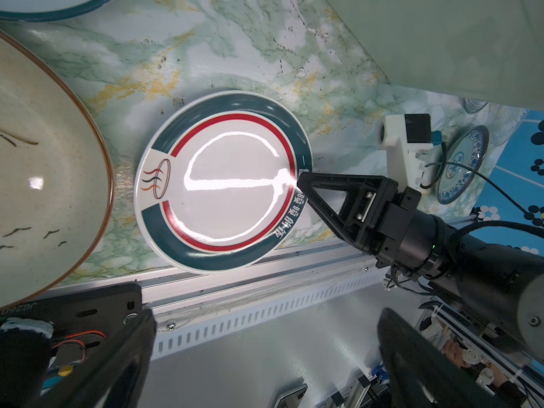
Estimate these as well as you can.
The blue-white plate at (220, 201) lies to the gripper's left.
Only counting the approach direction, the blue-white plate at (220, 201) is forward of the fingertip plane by 151 mm.
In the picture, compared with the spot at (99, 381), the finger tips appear higher.
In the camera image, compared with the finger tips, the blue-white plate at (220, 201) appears higher.
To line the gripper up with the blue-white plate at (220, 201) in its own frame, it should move 44 mm to the left and 31 mm down.
